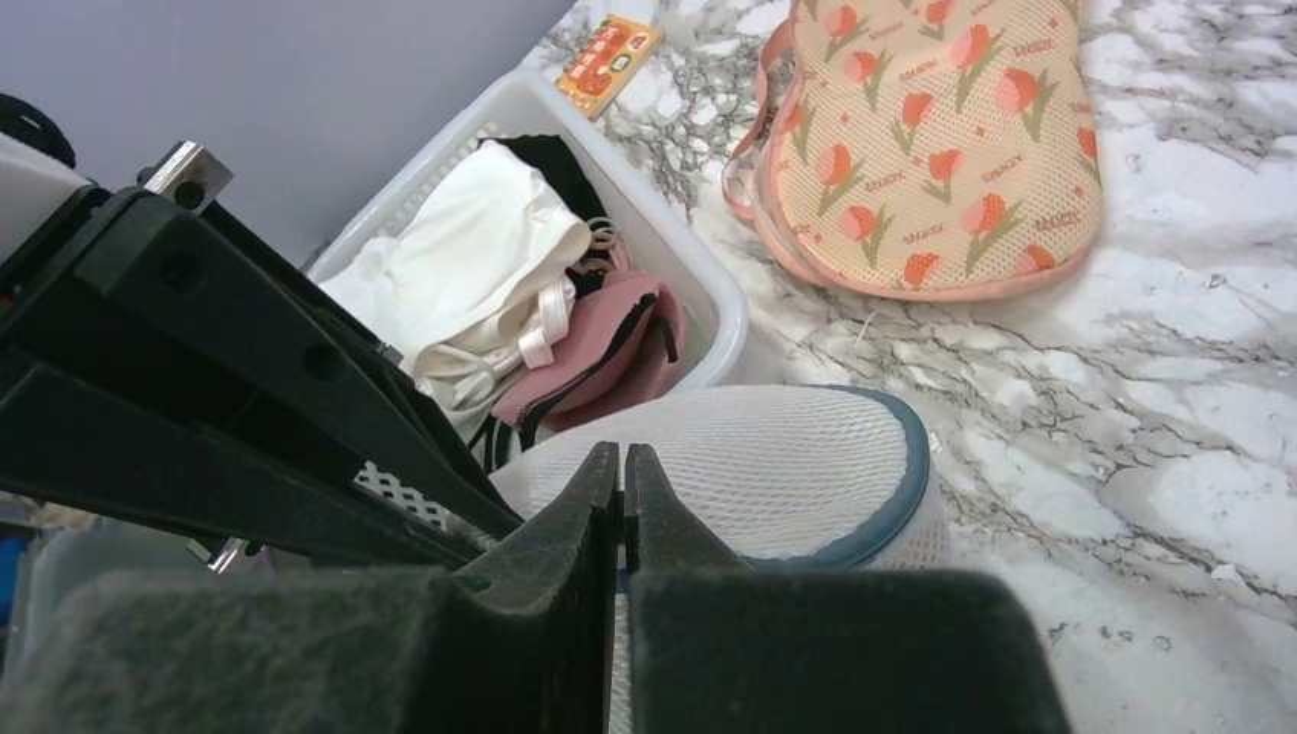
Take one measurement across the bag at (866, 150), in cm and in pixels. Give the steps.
Physical size ≈ 22.5 cm
Edges: (734, 150), (1095, 150)
Size in pixels = 1095 − 734 = 361 px
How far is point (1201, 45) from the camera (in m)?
0.352
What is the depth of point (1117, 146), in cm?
35.3
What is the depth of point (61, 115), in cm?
58.5
